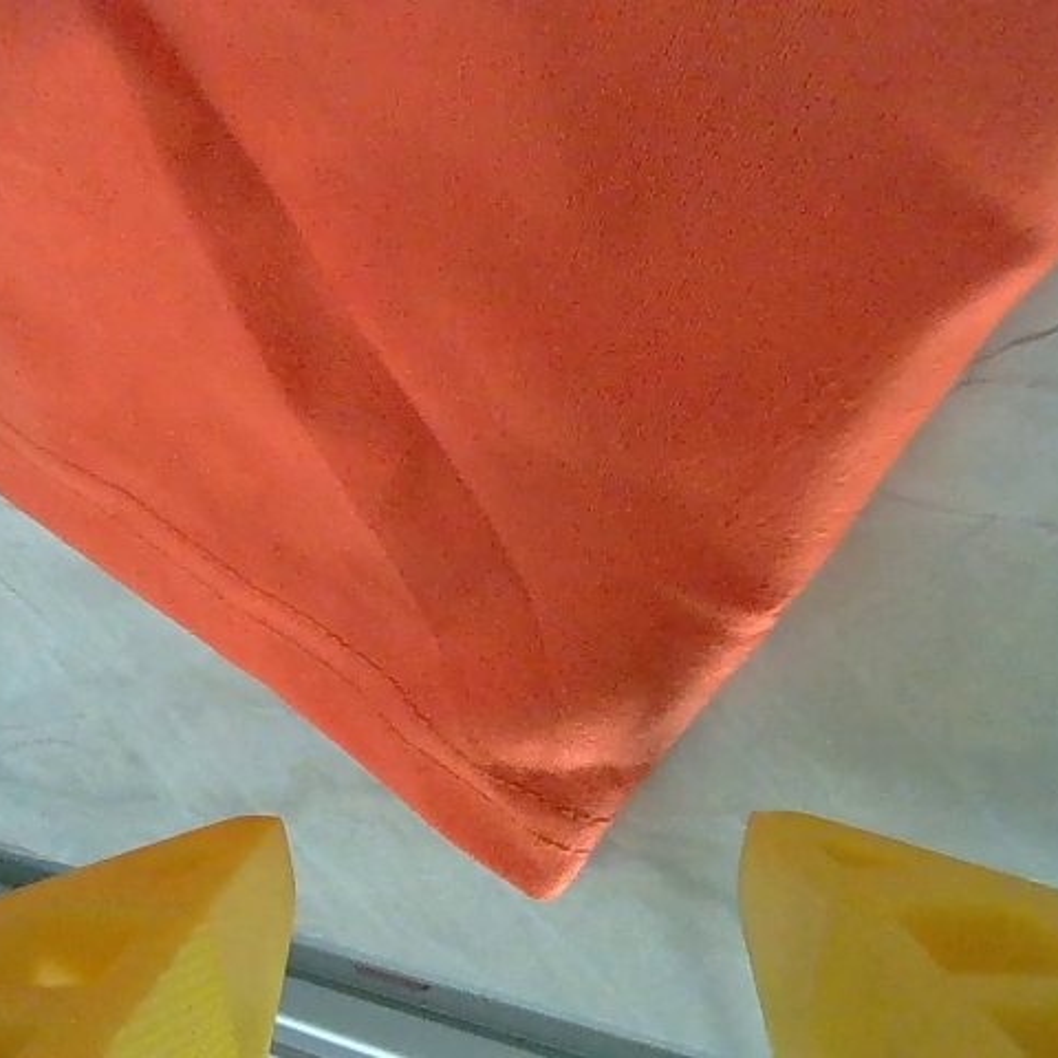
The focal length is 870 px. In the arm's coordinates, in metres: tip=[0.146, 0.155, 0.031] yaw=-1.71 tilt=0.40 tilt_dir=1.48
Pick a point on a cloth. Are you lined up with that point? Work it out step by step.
Cloth: at (468, 351)
Where the gripper would land: (575, 739)
Gap right in the picture ≈ -0.014 m
Gap up in the picture ≈ 0.049 m
Picture right, in the arm's axes = (cos(yaw), sin(yaw)) = (cos(-1.71), sin(-1.71)) = (-0.139, -0.990)
Picture up, in the arm's axes = (-sin(yaw), cos(yaw)) = (0.990, -0.139)
Move = gap right × picture right + gap up × picture up = -0.014 × (-0.139, -0.990) + 0.049 × (0.990, -0.139) = (0.050, 0.007) m
Goal = tip + move = (0.146, 0.155) + (0.050, 0.007) = (0.196, 0.162) m
Length of the move = √(0.050² + 0.007²) = 0.050 m
Lined up (within 0.02 m)? 0.050 ≥ 0.02, so no
